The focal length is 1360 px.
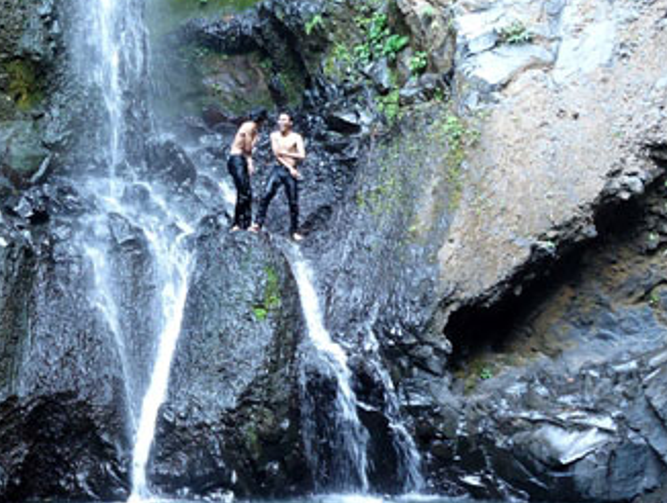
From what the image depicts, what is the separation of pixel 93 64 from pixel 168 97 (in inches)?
57.1

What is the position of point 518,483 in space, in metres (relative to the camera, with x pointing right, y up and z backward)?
(2.17, -2.73, -15.94)

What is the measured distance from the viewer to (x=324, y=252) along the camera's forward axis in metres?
18.3

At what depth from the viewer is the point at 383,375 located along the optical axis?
54.6ft

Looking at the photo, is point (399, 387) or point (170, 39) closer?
point (399, 387)

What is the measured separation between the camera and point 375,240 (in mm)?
17937

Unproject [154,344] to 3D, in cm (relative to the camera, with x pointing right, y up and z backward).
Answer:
(-220, -115, -1658)

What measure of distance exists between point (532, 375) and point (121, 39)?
8325mm

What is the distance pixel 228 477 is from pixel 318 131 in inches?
261

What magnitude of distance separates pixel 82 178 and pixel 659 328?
26.1ft

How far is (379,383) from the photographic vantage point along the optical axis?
1659 centimetres

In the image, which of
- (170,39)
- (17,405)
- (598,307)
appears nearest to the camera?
(17,405)

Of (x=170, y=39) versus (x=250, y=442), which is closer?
(x=250, y=442)

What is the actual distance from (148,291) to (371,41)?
18.1 ft

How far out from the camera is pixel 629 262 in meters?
17.5

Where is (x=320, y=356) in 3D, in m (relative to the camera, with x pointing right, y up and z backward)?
(-0.16, -1.30, -16.69)

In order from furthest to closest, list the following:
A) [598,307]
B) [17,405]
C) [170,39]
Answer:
1. [170,39]
2. [598,307]
3. [17,405]

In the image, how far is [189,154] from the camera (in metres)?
20.3

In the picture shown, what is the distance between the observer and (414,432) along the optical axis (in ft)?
54.0

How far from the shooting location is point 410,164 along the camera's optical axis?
1831 cm

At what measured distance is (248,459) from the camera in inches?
612

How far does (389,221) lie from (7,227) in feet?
16.3
